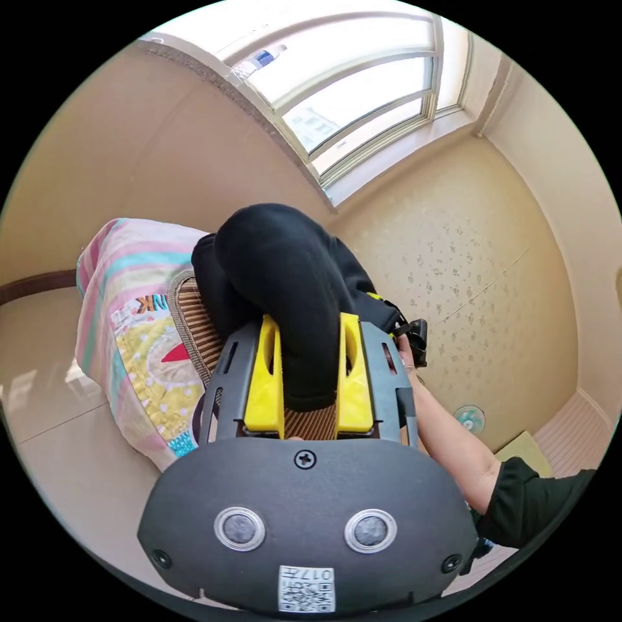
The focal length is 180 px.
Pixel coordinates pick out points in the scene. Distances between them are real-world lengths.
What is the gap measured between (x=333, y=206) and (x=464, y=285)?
137.5 centimetres

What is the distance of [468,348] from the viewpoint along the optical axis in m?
1.416

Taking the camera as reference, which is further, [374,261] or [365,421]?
[374,261]

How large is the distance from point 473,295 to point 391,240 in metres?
0.951

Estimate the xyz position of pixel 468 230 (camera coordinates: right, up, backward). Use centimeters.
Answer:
(144.7, 81.0, -123.6)

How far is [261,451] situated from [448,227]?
6.528 feet

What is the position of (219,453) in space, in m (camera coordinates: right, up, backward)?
(-0.030, -0.044, -0.045)

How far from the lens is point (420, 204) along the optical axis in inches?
53.44

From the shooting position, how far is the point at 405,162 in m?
1.159

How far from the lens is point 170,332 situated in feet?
0.627

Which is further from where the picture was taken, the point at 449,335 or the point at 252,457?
the point at 449,335

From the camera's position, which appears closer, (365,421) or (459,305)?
(365,421)

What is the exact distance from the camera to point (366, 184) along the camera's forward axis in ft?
4.158

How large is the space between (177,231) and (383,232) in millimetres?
1692

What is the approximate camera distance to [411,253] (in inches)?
58.61

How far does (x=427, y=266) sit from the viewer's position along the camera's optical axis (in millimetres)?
1455

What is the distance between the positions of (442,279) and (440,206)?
2.327ft

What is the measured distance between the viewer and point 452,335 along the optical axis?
1.465 meters

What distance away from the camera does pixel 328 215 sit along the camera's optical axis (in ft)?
4.713

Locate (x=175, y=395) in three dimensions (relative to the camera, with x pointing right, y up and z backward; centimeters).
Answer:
(-16.0, -9.0, -16.5)

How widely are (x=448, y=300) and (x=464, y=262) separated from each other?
40.0cm
